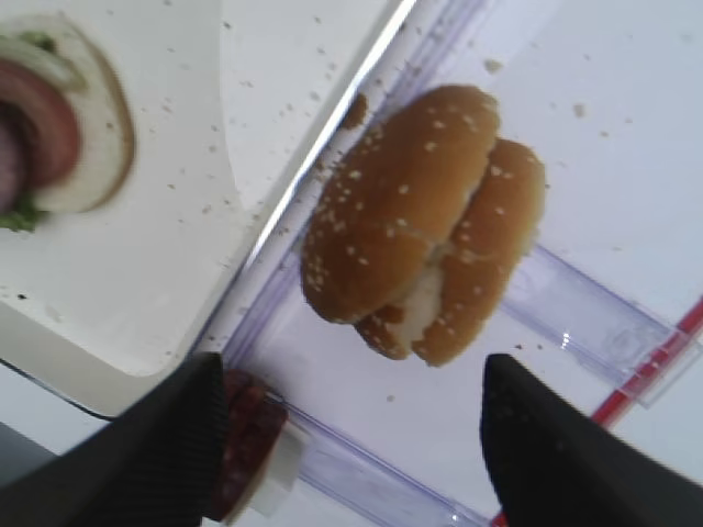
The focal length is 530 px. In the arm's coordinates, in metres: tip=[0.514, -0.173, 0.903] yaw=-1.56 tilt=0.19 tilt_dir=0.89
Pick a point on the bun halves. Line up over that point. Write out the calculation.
Bun halves: pixel (423, 225)
Where the gripper would land: (374, 319)
Gap right in the picture ≈ 0.013 m
Gap up in the picture ≈ 0.032 m
Picture right, in the arm's axes = (cos(yaw), sin(yaw)) = (cos(-1.56), sin(-1.56)) = (0.011, -1.000)
Picture up, in the arm's axes = (-sin(yaw), cos(yaw)) = (1.000, 0.011)
Move = gap right × picture right + gap up × picture up = 0.013 × (0.011, -1.000) + 0.032 × (1.000, 0.011) = (0.032, -0.013) m
New position = tip + move = (0.514, -0.173) + (0.032, -0.013) = (0.546, -0.186) m
Length of the move = √(0.032² + (-0.013)²) = 0.035 m
Lined up already (within 0.02 m)? 0.035 ≥ 0.02, so no
